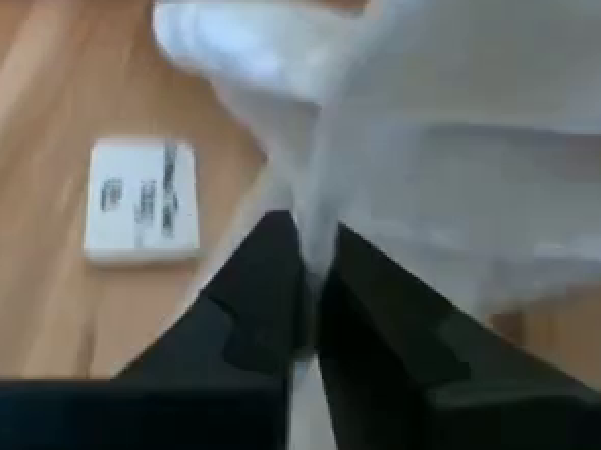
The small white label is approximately 3.5 centimeters in width.
